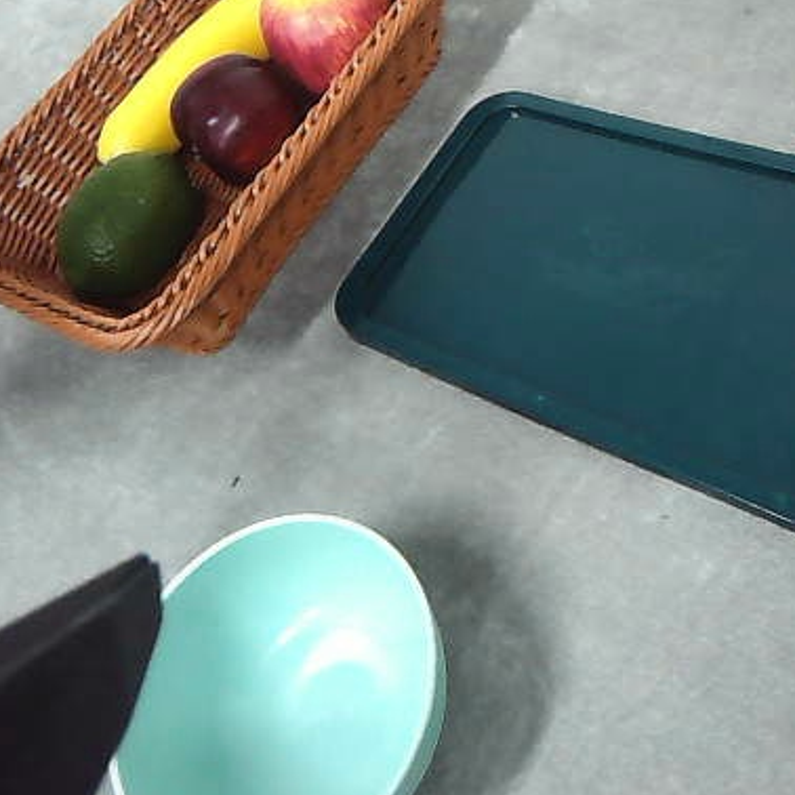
How far is it, along the gripper's heading, from the fingertips to the avocado? Don't guess: give "None" if it isn't shown.
=> About 0.358 m.
From the tips of the fingers, how far is it to the brown wicker basket located at x=268, y=171? Don't guess: give "None" if it isn't shown.
=> About 0.360 m.
Point to a red apple, then give the depth in metres. Don't guess: give "None" if it isn't shown.
=> x=324, y=17, 0.487 m
Point to a dark green tray, then give the depth in metres. Don't guess: give "None" if it isn't shown.
=> x=676, y=306, 0.413 m
